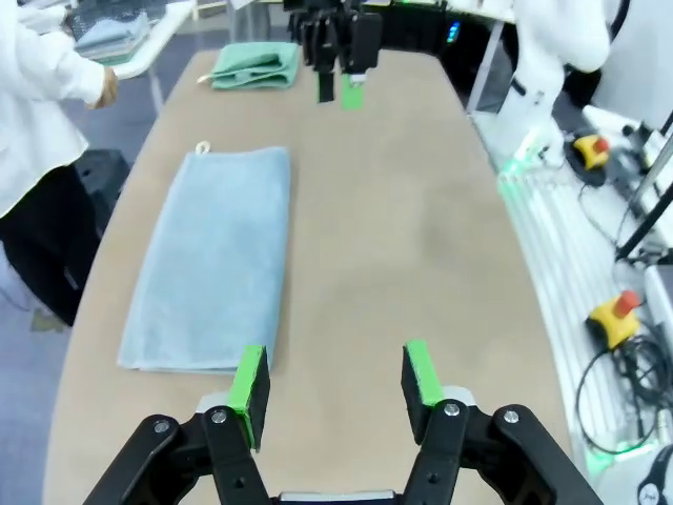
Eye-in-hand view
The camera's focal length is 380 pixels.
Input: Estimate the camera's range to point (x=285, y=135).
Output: roughly 24.2 inches
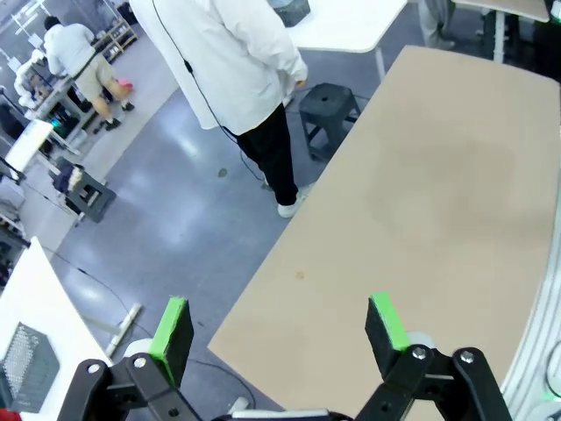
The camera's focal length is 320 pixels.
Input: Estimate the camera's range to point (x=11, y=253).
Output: roughly 131.6 inches
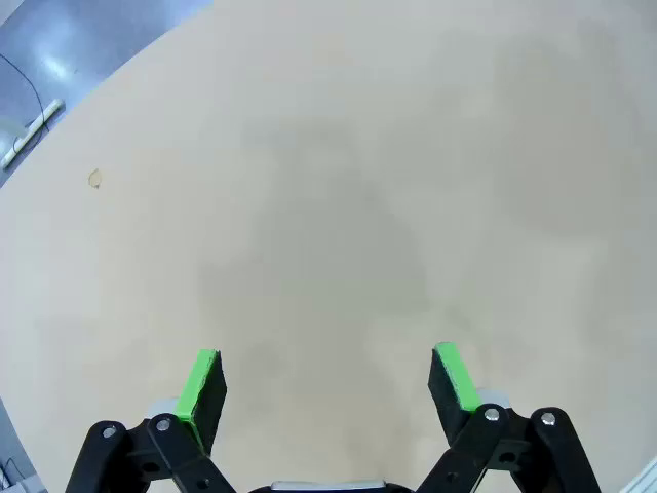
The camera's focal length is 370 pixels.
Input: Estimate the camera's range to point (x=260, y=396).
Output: roughly 9.8 inches
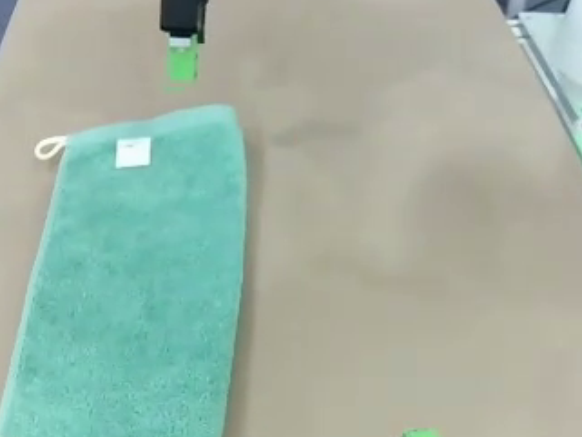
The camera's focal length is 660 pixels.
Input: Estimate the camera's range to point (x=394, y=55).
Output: roughly 26.9 inches
